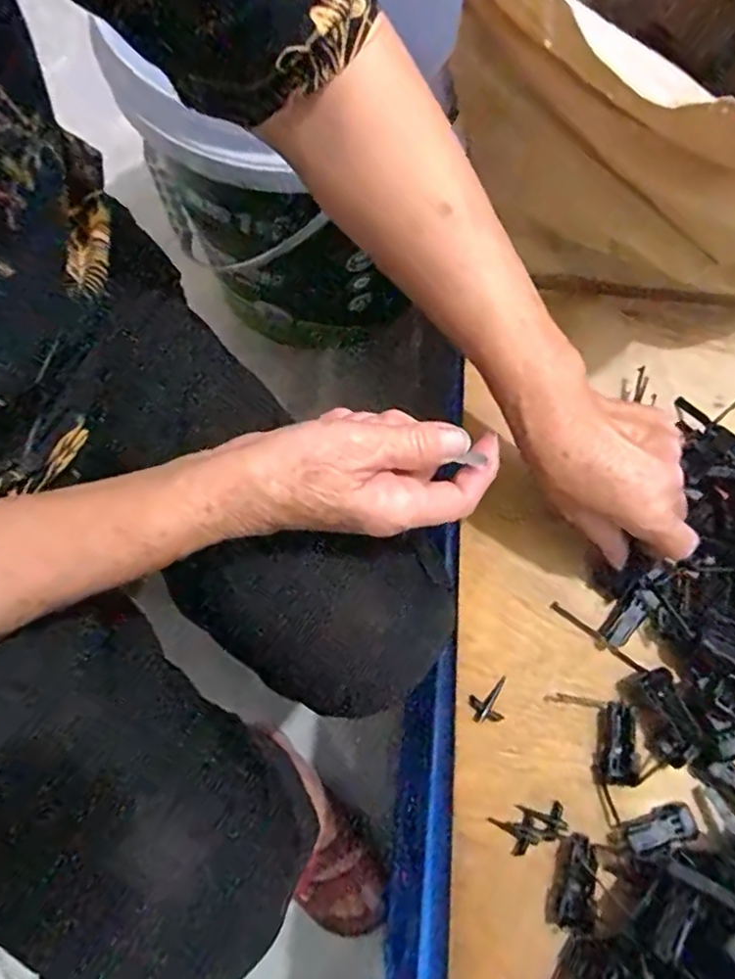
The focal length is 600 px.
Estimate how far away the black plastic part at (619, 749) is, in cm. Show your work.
Opposite edges: (617, 701), (615, 786)
True span ≈ 5.4 cm
Apparent span = √((617 − 615)² + (786 − 701)²) = 85 px
Distance from the camera = focal length × true span ÷ apparent span = 600 × 5.4 ÷ 85 = 38.1 cm
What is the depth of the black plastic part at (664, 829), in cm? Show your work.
Opposite edges: (623, 841), (693, 816)
True span ≈ 4.6 cm
Apparent span = √((693 − 623)² + (841 − 816)²) = 74 px
Distance from the camera = focal length × true span ÷ apparent span = 600 × 4.6 ÷ 74 = 37.3 cm
